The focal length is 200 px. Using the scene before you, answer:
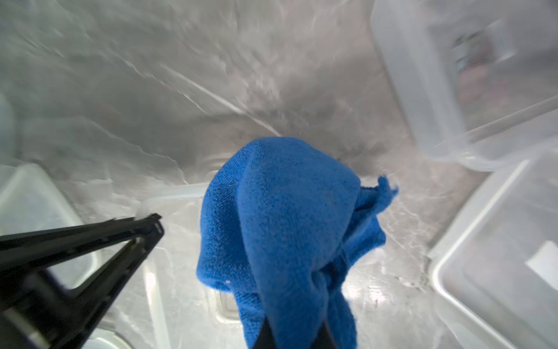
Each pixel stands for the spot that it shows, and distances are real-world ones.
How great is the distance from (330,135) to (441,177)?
118 mm

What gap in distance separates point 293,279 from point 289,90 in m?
0.189

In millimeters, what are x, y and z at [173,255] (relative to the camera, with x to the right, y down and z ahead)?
(-143, 100, 244)

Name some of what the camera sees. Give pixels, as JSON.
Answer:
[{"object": "bunched blue cloth", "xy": [281, 211]}]

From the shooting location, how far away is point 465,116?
0.194 metres

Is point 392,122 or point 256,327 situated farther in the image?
point 392,122

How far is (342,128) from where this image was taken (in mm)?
212

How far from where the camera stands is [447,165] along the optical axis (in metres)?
0.197

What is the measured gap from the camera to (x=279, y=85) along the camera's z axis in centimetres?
22.2

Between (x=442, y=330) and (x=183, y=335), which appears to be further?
(x=183, y=335)

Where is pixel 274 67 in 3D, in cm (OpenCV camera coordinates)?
(-1.4, -10.8, 22.2)

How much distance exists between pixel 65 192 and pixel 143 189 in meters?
0.121

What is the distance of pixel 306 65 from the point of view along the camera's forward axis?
0.711 feet

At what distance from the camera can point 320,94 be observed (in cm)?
21.5

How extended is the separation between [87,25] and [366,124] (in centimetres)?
37.8

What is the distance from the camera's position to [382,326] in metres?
0.209

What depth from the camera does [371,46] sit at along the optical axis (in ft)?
0.677

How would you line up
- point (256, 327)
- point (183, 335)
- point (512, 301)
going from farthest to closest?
point (183, 335)
point (512, 301)
point (256, 327)
